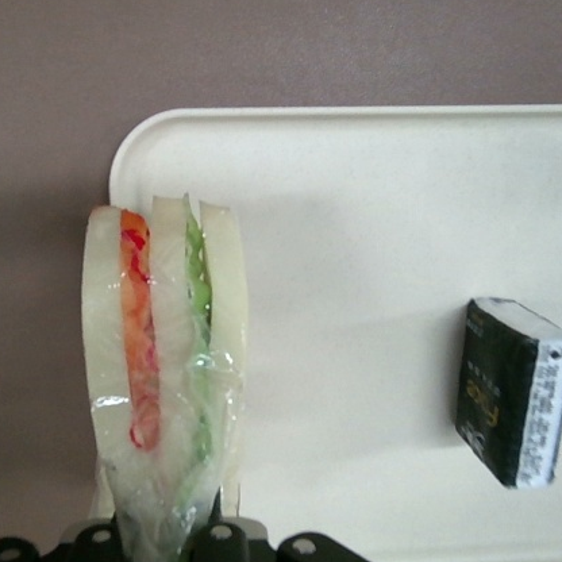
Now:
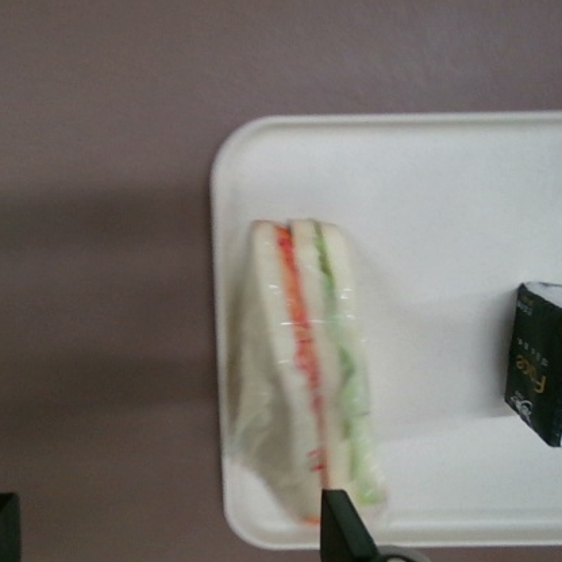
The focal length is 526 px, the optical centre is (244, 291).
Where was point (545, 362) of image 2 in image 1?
[497, 392]
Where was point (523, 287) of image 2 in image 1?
[473, 303]
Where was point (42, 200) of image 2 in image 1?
out of view
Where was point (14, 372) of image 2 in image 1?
out of view
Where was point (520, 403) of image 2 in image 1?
[472, 435]
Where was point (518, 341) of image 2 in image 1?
[468, 364]
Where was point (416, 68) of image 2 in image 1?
[347, 53]
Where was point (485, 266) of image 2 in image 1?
[431, 280]
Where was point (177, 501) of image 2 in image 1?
hidden
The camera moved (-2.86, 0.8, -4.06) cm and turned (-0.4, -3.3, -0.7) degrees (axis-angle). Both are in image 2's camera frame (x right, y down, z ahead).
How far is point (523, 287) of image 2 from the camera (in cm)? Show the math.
Match in image 1: (473, 303)
Lens distortion: small
With the camera's turn undone = (473, 303) rotated by (0.4, 3.3, 0.7) degrees = (510, 303)
Parallax in y = 303 − 287 = 16 px
Pixels from centre = 303 − 291 = 12 px
Depth = (focal length × move down − pixels from centre × move ahead) ÷ parallax = (526 × 0.8 − 12 × (-4.06)) ÷ 16 = (420.8 − (-48.72)) ÷ 16 = 469.52 ÷ 16 = 29.3 cm
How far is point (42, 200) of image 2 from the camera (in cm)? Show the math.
Match in image 1: out of view, so can't triangulate
Depth ≈ 29.1 cm
